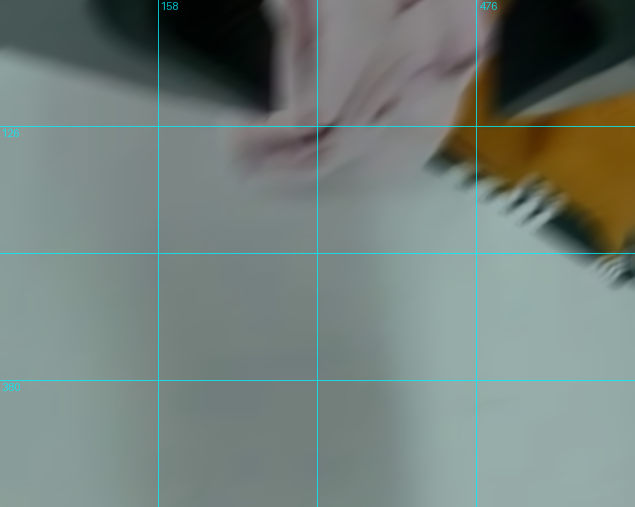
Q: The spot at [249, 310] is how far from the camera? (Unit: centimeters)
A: 27.5 centimeters.
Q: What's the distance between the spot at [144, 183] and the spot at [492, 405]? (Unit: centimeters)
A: 49.5 centimeters.
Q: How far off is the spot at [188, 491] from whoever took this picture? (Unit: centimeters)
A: 20.2 centimeters.
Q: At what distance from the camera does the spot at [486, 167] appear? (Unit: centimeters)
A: 36.8 centimeters.
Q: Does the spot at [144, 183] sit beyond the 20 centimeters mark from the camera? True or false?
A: True.
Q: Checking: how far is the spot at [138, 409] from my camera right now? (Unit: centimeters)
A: 21.1 centimeters.
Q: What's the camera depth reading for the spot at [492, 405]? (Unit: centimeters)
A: 36.8 centimeters.
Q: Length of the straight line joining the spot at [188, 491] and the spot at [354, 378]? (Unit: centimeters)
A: 17.7 centimeters.
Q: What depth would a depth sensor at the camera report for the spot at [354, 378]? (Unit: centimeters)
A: 29.6 centimeters.
